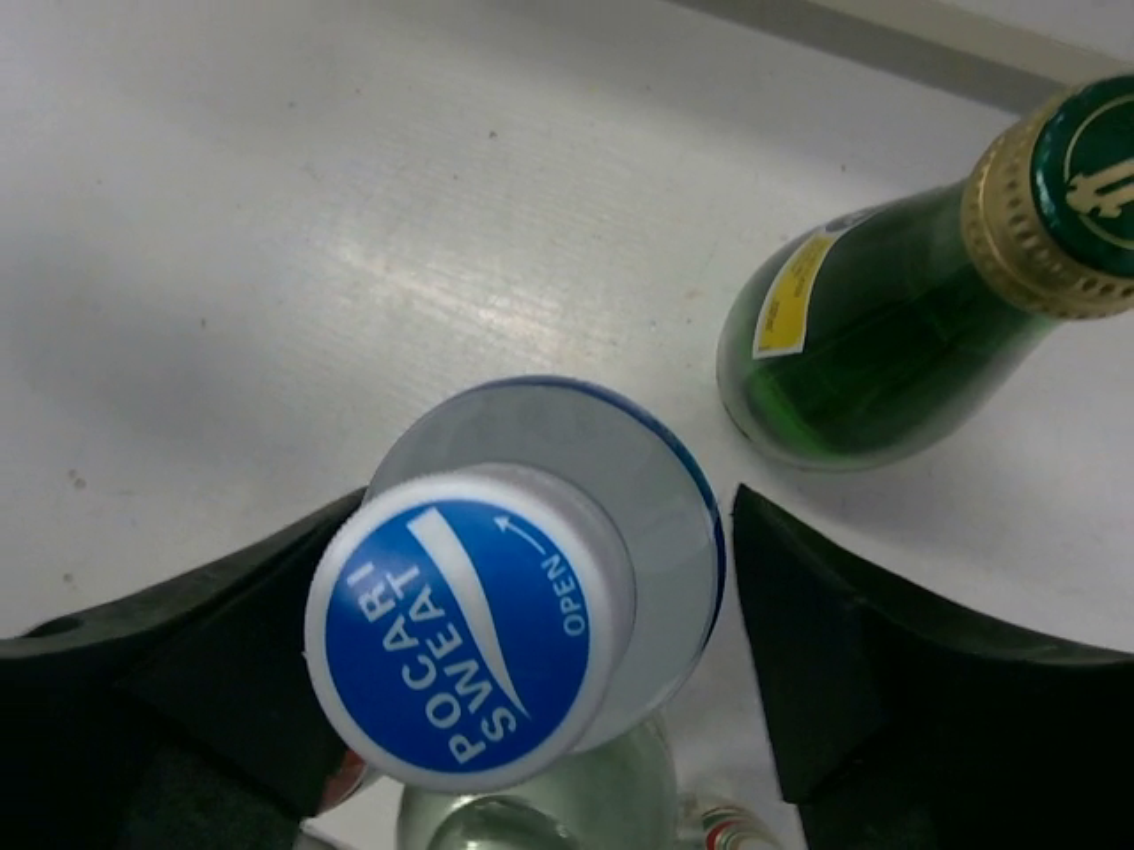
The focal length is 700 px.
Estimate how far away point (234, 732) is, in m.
0.088
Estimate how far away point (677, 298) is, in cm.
27.1
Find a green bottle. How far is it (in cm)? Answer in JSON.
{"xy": [883, 323], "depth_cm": 12.9}
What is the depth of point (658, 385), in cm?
26.9
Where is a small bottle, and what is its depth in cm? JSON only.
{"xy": [514, 601], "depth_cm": 6.2}
